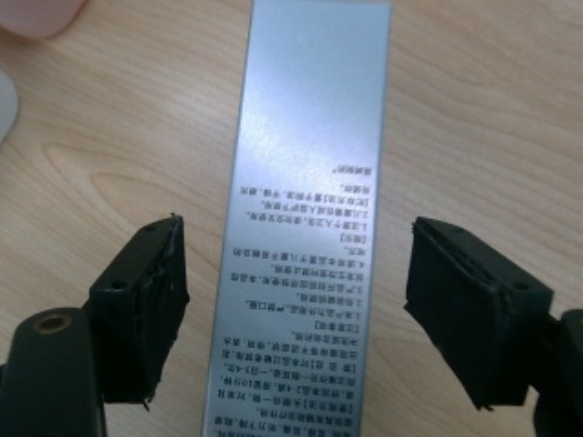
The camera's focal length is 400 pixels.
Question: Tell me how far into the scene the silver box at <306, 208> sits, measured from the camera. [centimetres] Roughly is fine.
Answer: 9 centimetres

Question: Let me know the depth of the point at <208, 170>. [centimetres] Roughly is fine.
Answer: 18 centimetres

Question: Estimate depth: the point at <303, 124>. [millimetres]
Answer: 93 millimetres

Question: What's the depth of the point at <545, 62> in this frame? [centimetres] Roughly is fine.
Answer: 20 centimetres

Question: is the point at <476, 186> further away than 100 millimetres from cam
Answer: Yep

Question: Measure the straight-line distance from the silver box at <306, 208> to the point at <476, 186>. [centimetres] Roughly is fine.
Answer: 13 centimetres

